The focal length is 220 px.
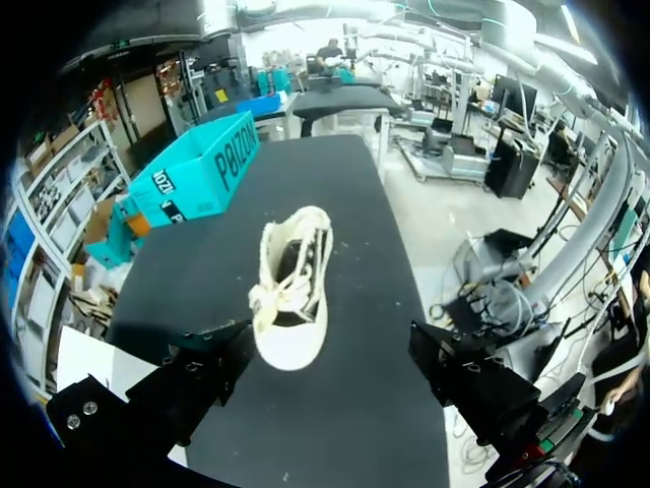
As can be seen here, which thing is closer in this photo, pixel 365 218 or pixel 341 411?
pixel 341 411

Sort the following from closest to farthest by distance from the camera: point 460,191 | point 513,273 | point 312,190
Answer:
point 312,190 < point 513,273 < point 460,191

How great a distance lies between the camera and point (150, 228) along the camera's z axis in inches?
18.58

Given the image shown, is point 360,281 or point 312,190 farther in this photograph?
point 312,190

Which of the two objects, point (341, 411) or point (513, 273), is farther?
point (513, 273)

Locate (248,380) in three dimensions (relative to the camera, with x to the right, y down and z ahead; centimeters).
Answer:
(-11.8, 17.6, 23.9)

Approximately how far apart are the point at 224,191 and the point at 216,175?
0.175 feet

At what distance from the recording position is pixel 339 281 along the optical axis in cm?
33.5

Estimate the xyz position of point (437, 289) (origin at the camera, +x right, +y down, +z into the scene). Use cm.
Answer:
(52.9, 19.2, 101.0)

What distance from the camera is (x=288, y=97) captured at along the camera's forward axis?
1.56 m

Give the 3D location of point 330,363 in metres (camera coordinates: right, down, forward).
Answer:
(-0.005, 0.145, 0.254)

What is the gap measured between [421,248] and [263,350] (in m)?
1.26

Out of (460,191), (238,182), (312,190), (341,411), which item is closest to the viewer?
(341,411)

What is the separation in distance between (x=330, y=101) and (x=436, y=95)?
11.446 feet

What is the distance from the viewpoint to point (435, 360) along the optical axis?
3.05 inches

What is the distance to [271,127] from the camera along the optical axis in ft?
4.22

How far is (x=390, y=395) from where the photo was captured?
0.22 meters

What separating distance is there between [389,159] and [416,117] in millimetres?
1242

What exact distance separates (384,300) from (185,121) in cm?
435.9

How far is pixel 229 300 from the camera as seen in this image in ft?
1.06

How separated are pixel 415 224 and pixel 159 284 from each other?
148.4 cm

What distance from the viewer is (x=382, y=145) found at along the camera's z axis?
1.35 metres

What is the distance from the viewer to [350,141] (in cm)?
68.6
